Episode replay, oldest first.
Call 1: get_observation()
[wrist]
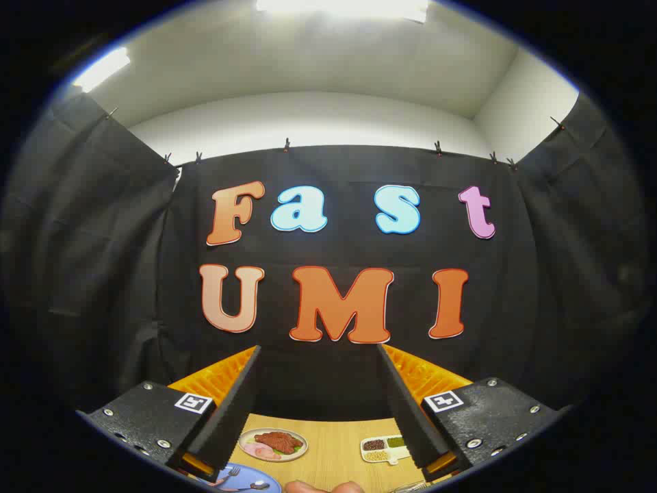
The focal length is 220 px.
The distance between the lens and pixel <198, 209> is 920 mm.
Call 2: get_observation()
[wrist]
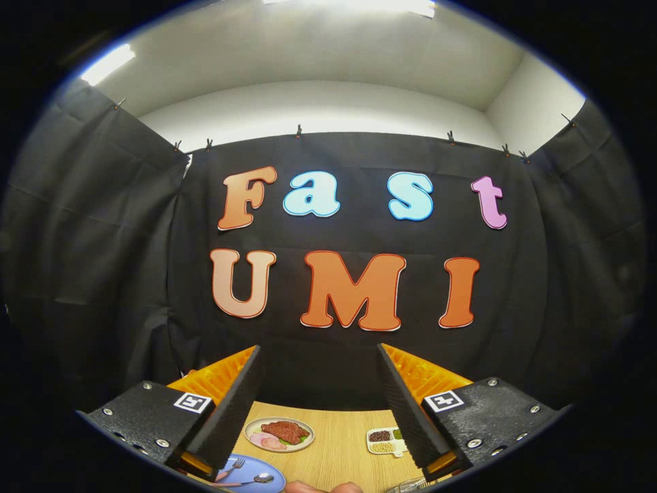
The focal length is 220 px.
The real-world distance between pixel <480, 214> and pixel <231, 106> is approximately 1804 mm.
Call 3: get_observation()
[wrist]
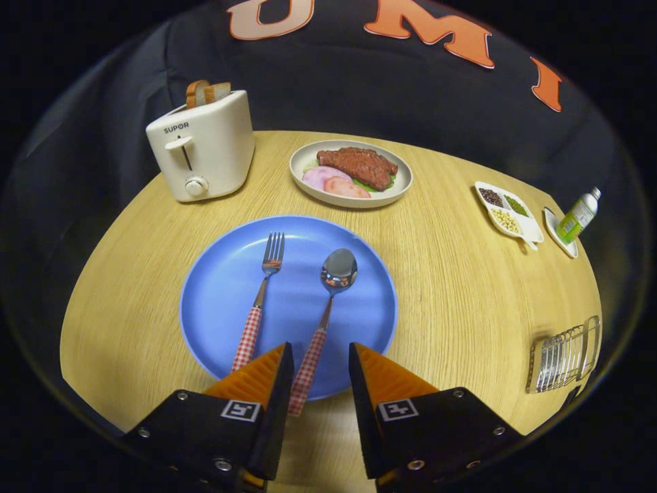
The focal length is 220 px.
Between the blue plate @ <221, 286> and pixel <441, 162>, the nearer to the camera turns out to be the blue plate @ <221, 286>.
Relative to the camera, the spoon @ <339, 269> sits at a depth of 217 mm.
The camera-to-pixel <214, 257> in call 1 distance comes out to 833 mm.
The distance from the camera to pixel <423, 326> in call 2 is 667 mm.
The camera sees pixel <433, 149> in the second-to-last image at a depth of 821 mm.
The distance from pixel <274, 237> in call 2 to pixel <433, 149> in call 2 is 796 mm.
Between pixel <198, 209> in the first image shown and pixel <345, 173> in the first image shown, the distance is 701 mm.
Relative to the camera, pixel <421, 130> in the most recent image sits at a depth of 490 mm.
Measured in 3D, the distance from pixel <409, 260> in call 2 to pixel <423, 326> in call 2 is 268 mm.
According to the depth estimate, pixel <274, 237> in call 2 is 822 mm from the camera.
